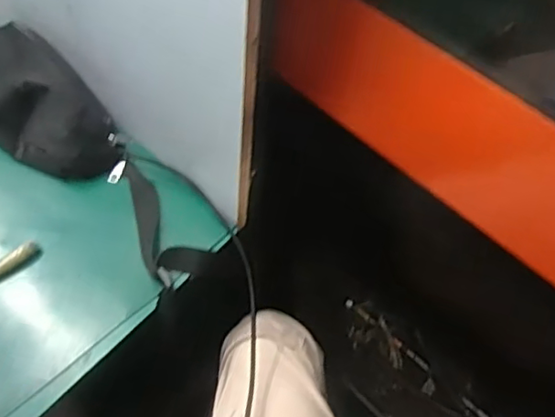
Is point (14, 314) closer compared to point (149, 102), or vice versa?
point (14, 314)

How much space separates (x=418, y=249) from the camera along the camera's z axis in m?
1.227

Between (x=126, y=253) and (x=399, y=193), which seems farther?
(x=399, y=193)

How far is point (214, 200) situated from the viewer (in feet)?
2.310

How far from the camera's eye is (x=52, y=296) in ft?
2.152

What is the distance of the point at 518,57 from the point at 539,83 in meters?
0.051

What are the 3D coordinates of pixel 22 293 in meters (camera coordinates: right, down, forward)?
(-0.291, 0.096, 0.653)

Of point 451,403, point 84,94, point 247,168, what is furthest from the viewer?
point 451,403

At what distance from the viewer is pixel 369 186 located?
3.961ft

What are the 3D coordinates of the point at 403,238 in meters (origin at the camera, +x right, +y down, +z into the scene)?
(0.259, 0.060, 1.229)

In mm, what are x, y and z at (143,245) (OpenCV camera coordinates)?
(-158, 43, 678)

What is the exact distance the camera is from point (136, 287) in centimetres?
65.0

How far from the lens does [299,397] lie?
676 mm

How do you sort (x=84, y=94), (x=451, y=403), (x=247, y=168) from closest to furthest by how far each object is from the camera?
(x=247, y=168), (x=84, y=94), (x=451, y=403)

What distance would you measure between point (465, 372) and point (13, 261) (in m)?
0.919

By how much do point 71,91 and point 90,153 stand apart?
7.9cm

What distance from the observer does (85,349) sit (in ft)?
2.041

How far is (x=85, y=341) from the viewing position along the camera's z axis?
626mm

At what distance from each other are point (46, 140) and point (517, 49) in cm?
69.7

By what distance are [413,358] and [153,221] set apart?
746 millimetres

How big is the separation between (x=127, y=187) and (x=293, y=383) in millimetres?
313

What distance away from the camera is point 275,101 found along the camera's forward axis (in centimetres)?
111.6

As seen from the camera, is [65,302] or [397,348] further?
[397,348]
